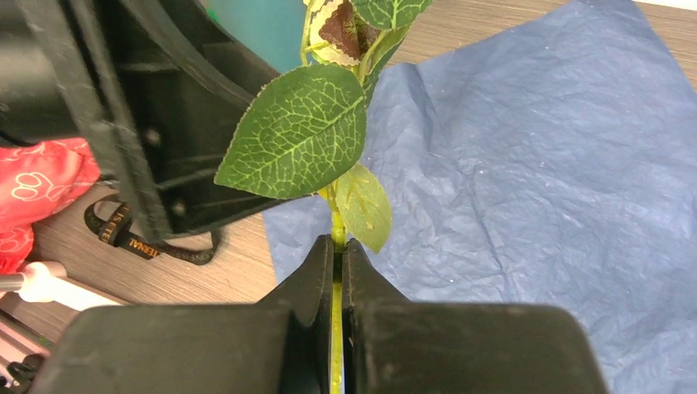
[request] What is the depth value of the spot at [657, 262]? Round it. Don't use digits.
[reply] thirty-seven centimetres
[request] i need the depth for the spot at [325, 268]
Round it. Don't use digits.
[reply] ten centimetres
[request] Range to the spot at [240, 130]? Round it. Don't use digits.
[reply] eight centimetres
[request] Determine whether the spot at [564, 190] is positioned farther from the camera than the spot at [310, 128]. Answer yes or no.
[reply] yes
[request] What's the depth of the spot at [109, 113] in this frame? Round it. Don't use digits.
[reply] eleven centimetres
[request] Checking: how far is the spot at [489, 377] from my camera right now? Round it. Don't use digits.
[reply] three centimetres
